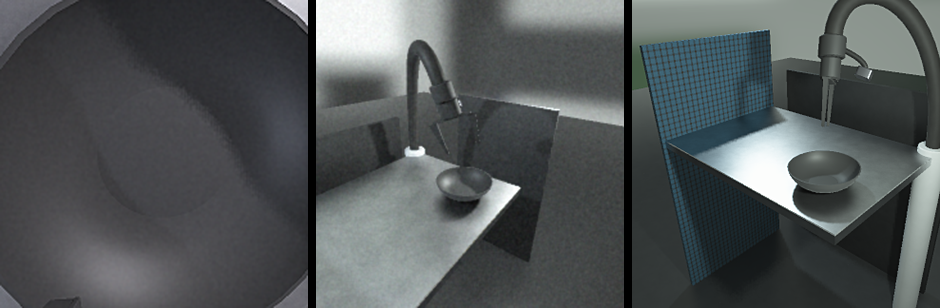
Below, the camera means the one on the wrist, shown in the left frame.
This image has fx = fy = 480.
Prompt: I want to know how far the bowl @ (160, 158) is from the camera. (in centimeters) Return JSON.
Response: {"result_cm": 28.9}

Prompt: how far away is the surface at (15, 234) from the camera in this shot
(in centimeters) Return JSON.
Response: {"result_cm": 25.7}

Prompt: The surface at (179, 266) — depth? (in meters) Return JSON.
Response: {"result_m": 0.298}

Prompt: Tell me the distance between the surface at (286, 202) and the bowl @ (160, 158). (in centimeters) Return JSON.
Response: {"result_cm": 8.4}

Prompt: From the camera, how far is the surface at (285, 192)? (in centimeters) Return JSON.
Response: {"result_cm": 29.2}

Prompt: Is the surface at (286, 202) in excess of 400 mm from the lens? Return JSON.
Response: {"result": false}

